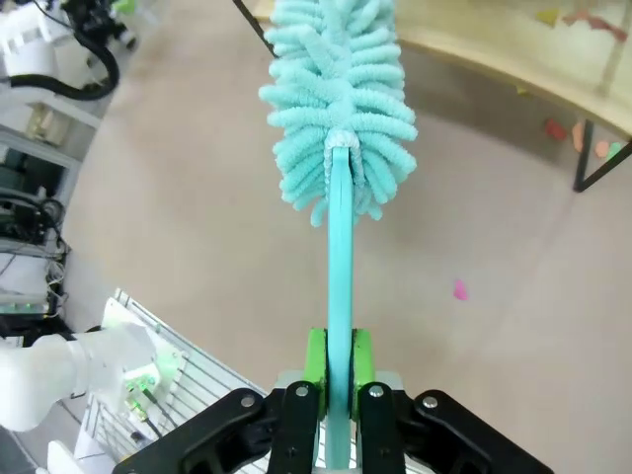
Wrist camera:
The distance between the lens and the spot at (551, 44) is 23.3 centimeters.
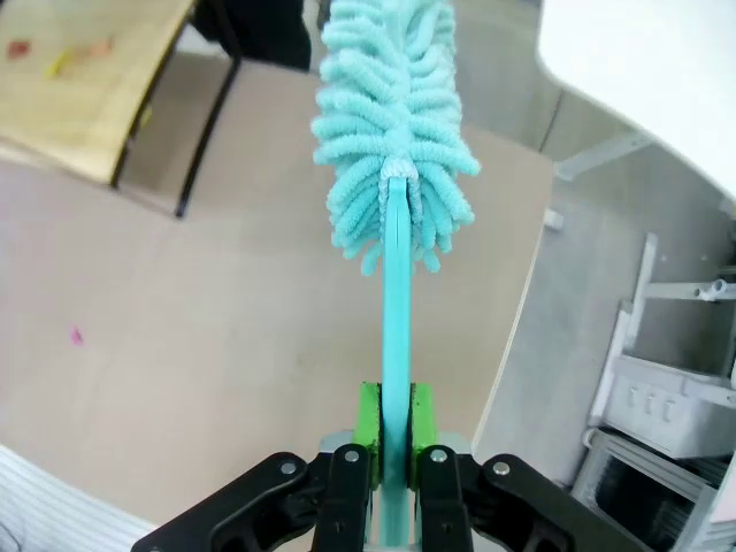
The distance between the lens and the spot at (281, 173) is 43.7 centimeters.
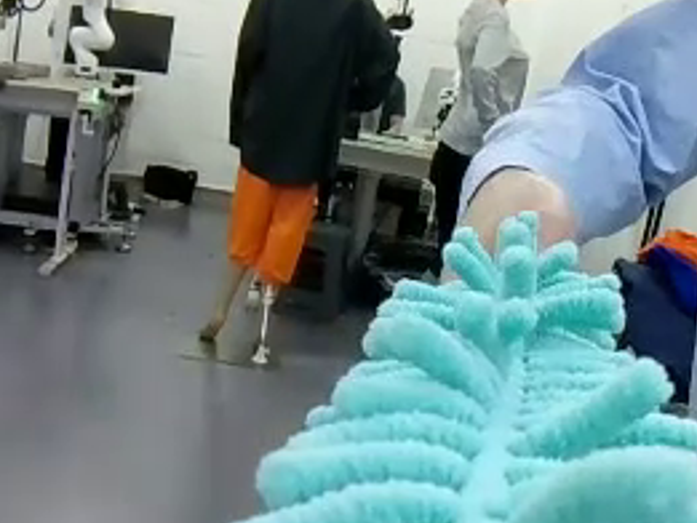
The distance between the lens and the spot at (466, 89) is 300.5 centimeters.
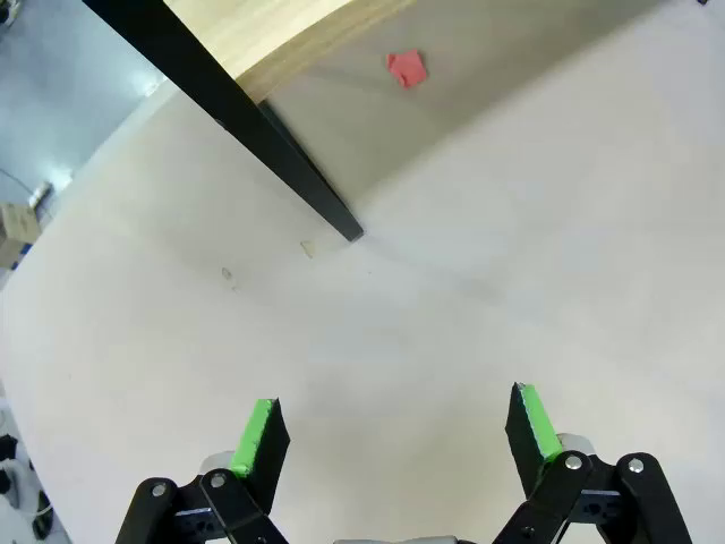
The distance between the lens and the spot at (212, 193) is 28.6 centimeters.
